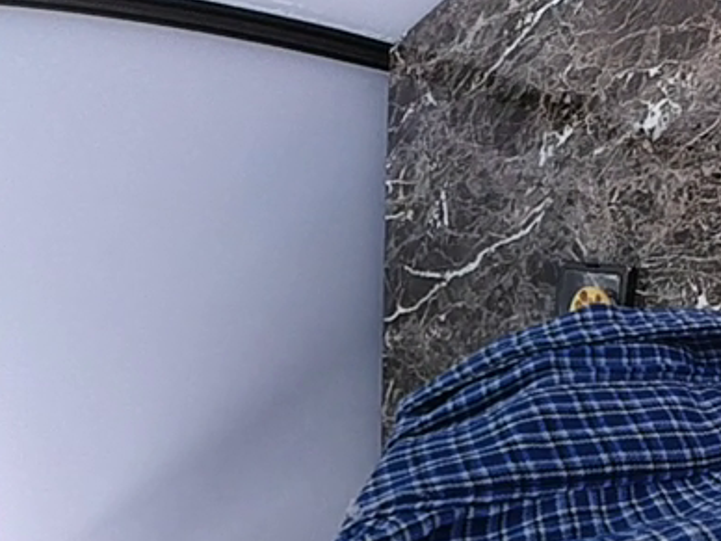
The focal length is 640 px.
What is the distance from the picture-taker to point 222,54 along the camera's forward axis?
28.63 inches

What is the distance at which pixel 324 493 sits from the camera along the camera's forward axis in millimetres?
691

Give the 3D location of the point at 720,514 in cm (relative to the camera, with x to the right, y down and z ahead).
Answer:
(6.3, 4.2, 9.3)

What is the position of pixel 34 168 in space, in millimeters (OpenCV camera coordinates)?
(-351, -114, 622)

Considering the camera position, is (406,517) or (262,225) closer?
(406,517)

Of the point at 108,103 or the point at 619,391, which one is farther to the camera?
the point at 108,103

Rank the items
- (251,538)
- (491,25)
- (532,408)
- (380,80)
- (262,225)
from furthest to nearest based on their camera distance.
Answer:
1. (380,80)
2. (262,225)
3. (251,538)
4. (491,25)
5. (532,408)

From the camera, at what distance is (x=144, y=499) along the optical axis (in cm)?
61.4

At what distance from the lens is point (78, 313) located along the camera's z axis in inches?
24.45

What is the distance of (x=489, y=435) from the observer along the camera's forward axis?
126 mm

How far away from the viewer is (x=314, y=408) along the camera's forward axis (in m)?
0.705

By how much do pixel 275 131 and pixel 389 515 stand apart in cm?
67.1

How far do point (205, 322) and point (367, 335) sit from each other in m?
0.190

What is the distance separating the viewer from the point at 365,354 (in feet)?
2.422

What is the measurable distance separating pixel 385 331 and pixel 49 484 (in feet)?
1.333

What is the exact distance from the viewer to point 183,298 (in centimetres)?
66.6

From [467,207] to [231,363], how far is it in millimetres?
301

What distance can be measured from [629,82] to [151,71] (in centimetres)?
52.1

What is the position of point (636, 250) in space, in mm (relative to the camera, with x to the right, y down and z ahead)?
(181, -16, 392)

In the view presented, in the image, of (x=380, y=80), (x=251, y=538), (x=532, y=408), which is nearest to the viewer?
(x=532, y=408)

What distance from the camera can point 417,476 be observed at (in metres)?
0.120

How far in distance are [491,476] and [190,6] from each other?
2.385 ft

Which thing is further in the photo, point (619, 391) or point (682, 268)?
point (682, 268)
